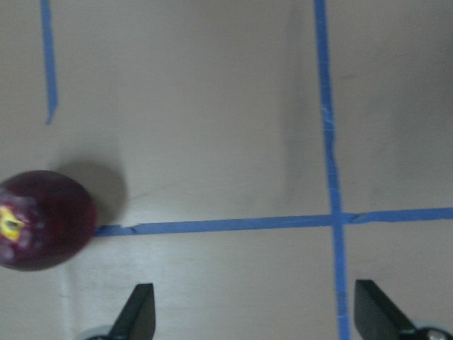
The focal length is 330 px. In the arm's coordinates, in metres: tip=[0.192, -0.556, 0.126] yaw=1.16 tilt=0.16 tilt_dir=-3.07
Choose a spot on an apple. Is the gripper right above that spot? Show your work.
Apple: pixel (47, 210)
Spot straight below the gripper: (253, 240)
Offset right in the image ≈ -0.154 m
Offset up in the image ≈ 0.033 m
Image right, in the arm's axes = (cos(yaw), sin(yaw)) = (cos(1.16), sin(1.16)) = (0.399, 0.917)
Image up, in the arm's axes = (-sin(yaw), cos(yaw)) = (-0.917, 0.399)
Move = offset right × image right + offset up × image up = -0.154 × (0.399, 0.917) + 0.033 × (-0.917, 0.399) = (-0.092, -0.128) m
New position = tip + move = (0.192, -0.556) + (-0.092, -0.128) = (0.100, -0.684) m
Distance to move = √((-0.092)² + (-0.128)²) = 0.158 m
Lined up (within 0.02 m)? 0.158 ≥ 0.02, so no
